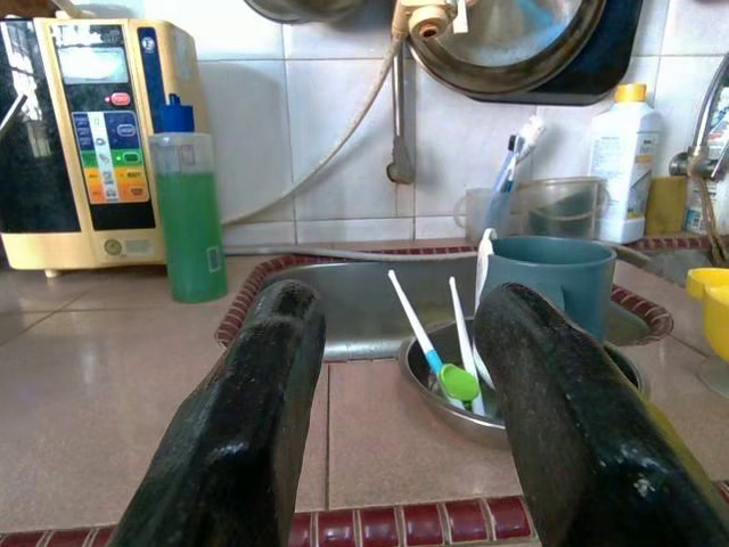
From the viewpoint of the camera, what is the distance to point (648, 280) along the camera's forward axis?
51.7 cm

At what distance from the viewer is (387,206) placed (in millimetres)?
729

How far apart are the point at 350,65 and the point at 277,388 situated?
2.227ft

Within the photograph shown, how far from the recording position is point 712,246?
703 mm

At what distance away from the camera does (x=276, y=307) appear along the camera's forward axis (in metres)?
0.09

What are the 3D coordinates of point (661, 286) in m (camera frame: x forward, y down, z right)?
(0.494, 0.019, 0.321)

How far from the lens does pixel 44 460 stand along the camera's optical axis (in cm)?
25.0

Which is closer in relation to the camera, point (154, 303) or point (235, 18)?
point (154, 303)

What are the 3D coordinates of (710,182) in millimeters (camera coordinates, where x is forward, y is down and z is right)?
(706, -134, 534)

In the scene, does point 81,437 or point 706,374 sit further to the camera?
point 706,374

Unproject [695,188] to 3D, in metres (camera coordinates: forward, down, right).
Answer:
(0.725, -0.129, 0.526)

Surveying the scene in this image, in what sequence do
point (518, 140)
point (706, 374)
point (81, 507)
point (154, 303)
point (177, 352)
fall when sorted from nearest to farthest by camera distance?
1. point (81, 507)
2. point (706, 374)
3. point (177, 352)
4. point (154, 303)
5. point (518, 140)

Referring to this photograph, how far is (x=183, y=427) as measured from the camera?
0.206 feet

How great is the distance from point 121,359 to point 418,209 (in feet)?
1.62

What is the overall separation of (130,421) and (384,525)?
0.17 m

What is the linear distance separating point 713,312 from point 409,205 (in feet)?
1.59

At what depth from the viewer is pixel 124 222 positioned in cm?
53.2

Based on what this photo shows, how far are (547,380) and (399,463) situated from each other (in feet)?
0.62

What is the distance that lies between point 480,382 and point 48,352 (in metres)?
0.35

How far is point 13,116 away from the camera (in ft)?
1.22

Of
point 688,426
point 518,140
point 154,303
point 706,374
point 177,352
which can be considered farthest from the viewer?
point 518,140

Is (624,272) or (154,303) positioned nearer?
(154,303)

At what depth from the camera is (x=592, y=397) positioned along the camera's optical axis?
0.06m
